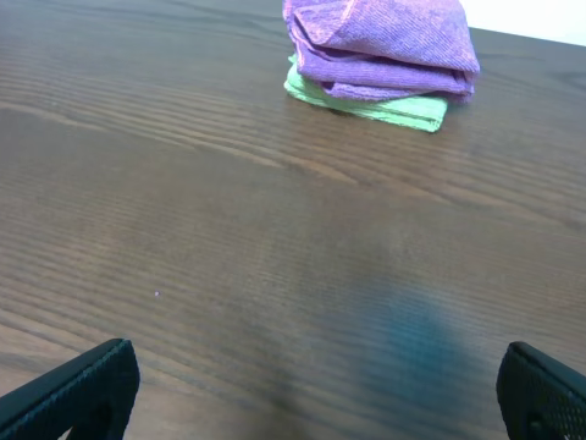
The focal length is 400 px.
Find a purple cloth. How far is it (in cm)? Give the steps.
Location: (382, 49)
Edge pixels: (297, 50), (473, 50)
Size in pixels = 473 − 297 = 176 px
True size ≈ 14.2 cm
Distance from the camera = focal length × true size / size in pixels = 400 × 14.2 / 176 = 32.3 cm
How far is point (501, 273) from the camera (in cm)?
26.6
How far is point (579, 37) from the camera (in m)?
0.528
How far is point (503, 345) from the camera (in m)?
0.232
